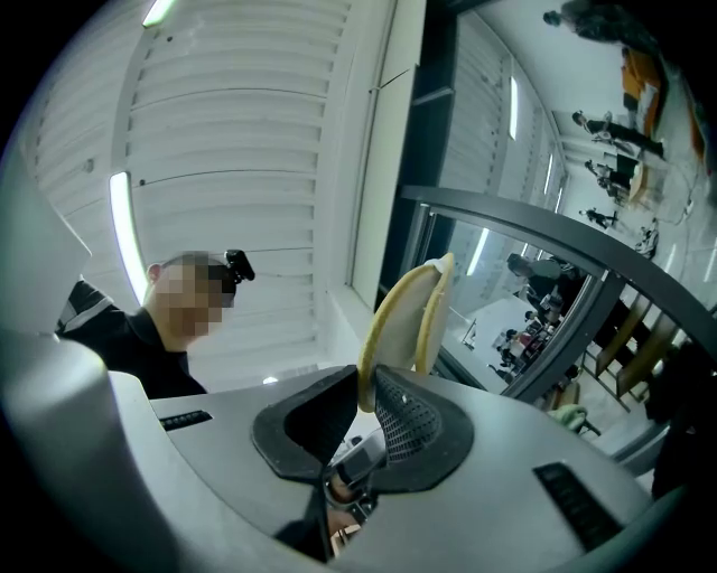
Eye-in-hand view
depth to the spot at pixel (324, 347): 214 cm
range to the spot at pixel (350, 411): 9 cm
dist the spot at pixel (350, 411) to the spot at pixel (363, 198): 141 cm
camera proximity the spot at pixel (319, 240) vs the spot at pixel (363, 198): the spot at pixel (363, 198)
depth excess of the spot at pixel (287, 319) over the spot at pixel (317, 185): 54 cm
lens-to-spot at pixel (401, 271) distance: 103 cm
distance between the spot at pixel (324, 347) and the spot at pixel (287, 319): 61 cm
